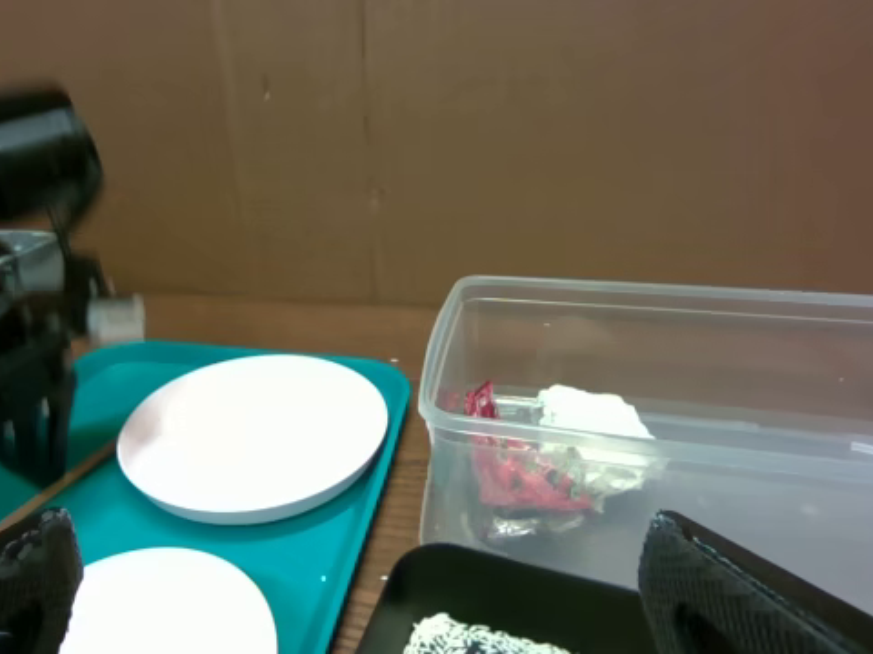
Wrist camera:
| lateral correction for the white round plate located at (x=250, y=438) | left |
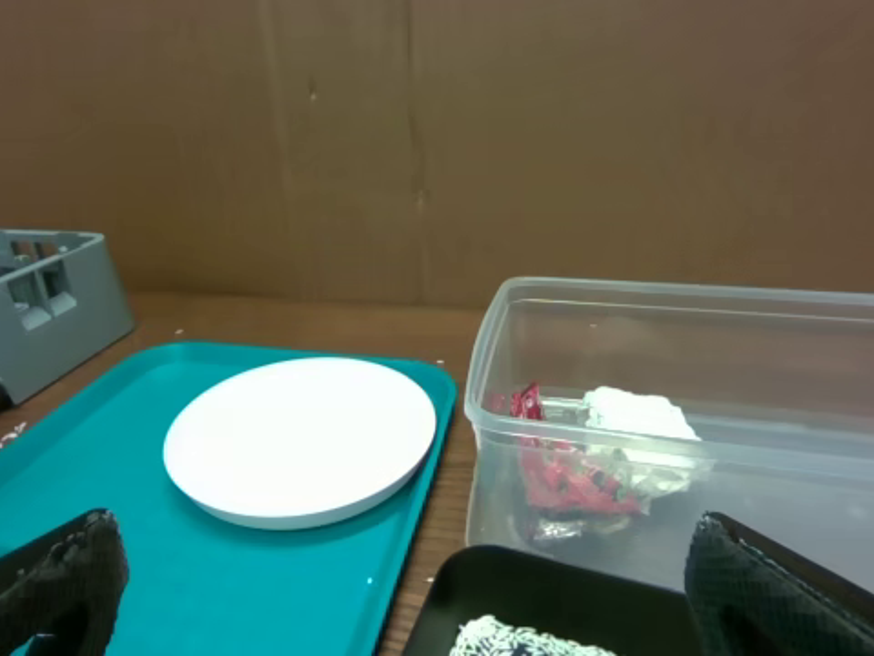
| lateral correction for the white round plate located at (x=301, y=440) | left |
